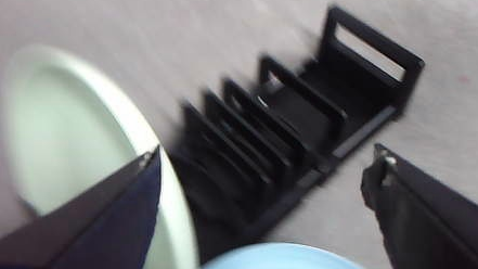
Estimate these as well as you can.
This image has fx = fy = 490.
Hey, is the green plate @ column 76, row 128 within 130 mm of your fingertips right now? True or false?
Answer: False.
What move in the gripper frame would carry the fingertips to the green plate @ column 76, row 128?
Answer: Left by 134 mm / down by 93 mm / forward by 194 mm.
